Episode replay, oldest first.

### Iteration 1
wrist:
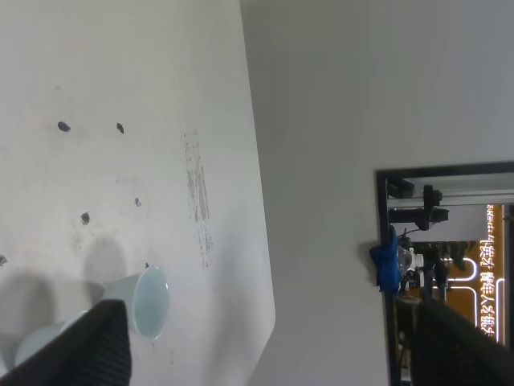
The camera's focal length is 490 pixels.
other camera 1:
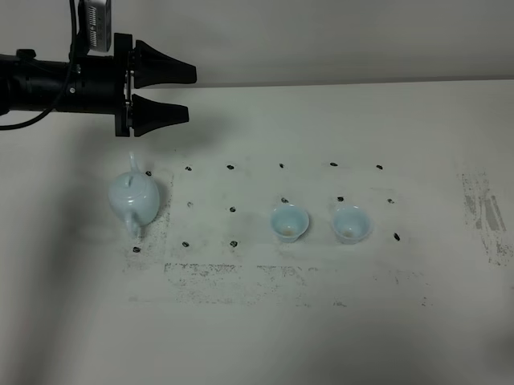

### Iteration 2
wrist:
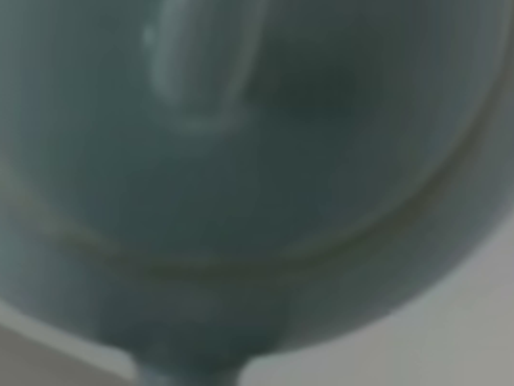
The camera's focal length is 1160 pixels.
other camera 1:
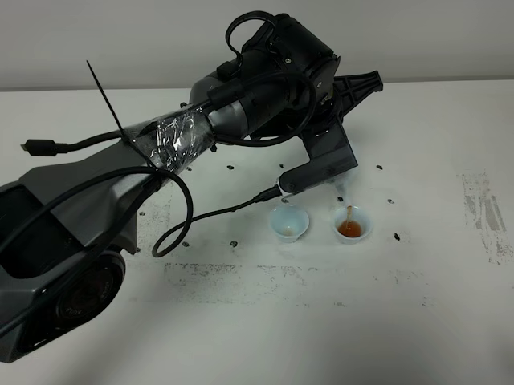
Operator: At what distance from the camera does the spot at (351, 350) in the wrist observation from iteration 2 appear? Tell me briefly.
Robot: Looks like 37.6 cm.
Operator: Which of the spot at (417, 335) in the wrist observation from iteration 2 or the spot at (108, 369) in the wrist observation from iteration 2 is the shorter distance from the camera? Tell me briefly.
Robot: That's the spot at (417, 335) in the wrist observation from iteration 2.
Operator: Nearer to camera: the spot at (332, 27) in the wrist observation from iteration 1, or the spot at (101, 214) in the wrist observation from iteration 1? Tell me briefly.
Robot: The spot at (101, 214) in the wrist observation from iteration 1 sits closer.
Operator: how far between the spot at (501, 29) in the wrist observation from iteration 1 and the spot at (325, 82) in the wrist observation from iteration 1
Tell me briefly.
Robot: My estimate is 29.1 cm.
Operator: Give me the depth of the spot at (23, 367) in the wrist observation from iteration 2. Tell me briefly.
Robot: It's 45.1 cm away.
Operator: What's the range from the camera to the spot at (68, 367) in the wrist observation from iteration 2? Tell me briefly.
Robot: Estimated at 45.5 cm.
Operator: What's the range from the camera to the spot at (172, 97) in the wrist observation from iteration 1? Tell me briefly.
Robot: 56.5 cm from the camera.
